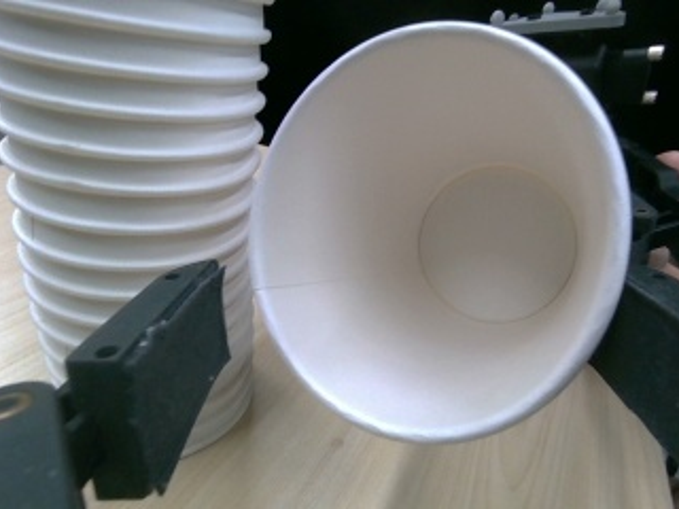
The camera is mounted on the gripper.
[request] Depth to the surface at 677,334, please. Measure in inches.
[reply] 2.5 in
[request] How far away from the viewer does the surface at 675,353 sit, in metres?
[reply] 0.064 m
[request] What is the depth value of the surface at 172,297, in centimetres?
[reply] 8.0 cm
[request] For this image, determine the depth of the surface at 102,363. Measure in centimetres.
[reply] 6.3 cm
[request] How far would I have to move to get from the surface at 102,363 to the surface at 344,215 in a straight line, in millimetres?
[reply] 68 mm
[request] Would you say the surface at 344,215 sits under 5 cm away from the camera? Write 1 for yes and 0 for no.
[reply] 0
